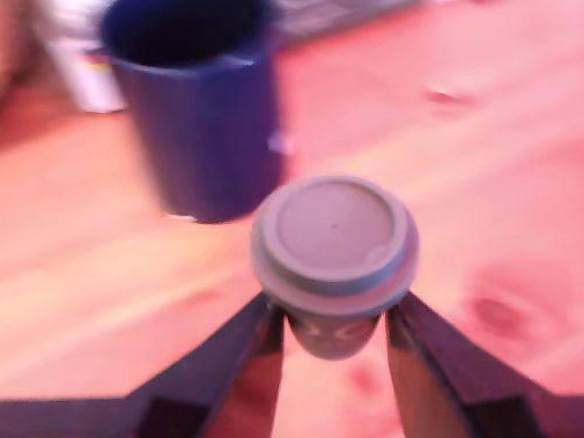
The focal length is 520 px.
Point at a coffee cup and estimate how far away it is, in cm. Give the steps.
Pixel: (334, 242)
Endpoints: (264, 203), (391, 306)
Size in pixels = √((391 − 264)² + (306 − 203)²) = 164 px
Physical size ≈ 3.4 cm
Distance from the camera = focal length × physical size / size in pixels = 520 × 3.4 / 164 = 10.8 cm
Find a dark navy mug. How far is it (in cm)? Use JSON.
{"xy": [187, 37], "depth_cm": 27.2}
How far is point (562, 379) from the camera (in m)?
0.214
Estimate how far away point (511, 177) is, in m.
0.287
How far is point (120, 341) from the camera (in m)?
0.228
